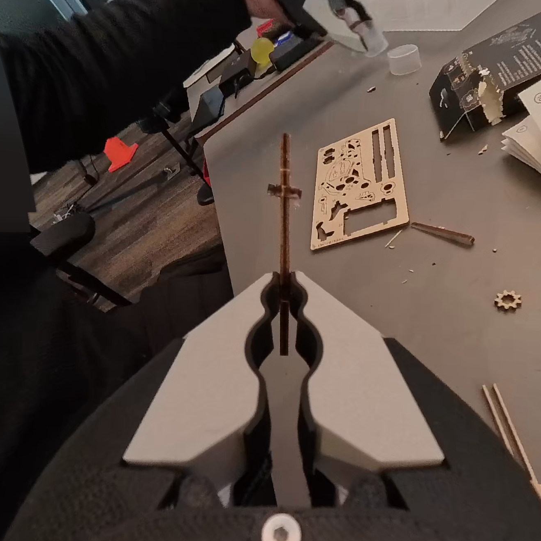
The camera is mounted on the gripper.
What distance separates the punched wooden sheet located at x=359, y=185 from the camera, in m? 0.339 m
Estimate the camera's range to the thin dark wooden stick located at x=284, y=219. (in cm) 14.5 cm
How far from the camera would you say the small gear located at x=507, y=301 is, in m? 0.201 m
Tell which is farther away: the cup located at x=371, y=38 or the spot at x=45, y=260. the cup located at x=371, y=38
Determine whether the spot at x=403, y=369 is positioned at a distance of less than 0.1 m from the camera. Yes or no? yes
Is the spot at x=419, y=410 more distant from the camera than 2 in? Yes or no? yes
